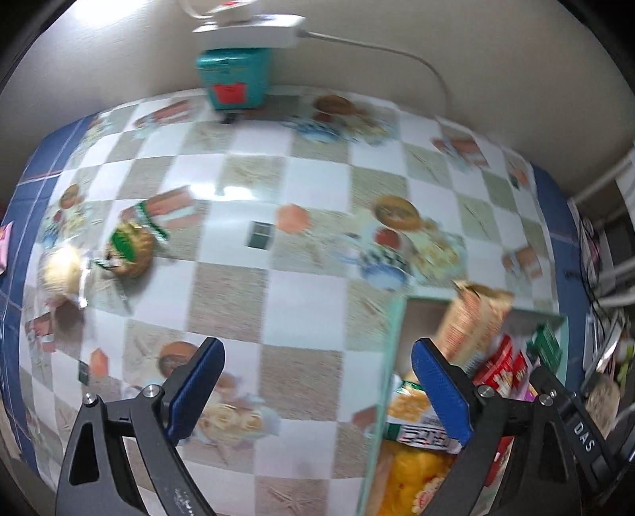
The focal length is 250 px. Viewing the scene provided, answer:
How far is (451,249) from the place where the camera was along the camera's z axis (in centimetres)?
22.7

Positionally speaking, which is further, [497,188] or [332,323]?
[497,188]

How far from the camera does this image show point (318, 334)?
18.7 centimetres

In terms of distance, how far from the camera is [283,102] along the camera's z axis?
27.3 cm

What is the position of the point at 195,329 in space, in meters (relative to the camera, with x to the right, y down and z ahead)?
(-0.100, 0.057, 0.176)

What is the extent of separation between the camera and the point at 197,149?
0.235 meters

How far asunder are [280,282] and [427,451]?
18.6 centimetres

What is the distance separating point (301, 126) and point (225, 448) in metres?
0.335

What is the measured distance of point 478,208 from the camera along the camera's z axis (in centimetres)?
25.3

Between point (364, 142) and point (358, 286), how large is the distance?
0.170m

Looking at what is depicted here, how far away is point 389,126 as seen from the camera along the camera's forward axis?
0.276 metres

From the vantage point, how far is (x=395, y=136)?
0.892 feet

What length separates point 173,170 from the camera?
0.222m

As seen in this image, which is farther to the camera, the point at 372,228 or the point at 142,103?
the point at 142,103

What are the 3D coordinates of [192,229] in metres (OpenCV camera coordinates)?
(-0.115, -0.028, 0.203)

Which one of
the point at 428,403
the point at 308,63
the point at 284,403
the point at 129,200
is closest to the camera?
the point at 428,403

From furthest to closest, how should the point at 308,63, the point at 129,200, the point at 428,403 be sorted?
the point at 308,63, the point at 129,200, the point at 428,403

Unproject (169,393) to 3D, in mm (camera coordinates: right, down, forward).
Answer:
(-51, 45, 63)

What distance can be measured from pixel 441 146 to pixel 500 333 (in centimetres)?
24.8

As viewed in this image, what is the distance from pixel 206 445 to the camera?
0.470ft

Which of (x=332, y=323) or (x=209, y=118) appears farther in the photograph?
(x=209, y=118)

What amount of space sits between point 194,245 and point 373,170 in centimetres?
19.4

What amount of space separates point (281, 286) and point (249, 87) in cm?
23.1
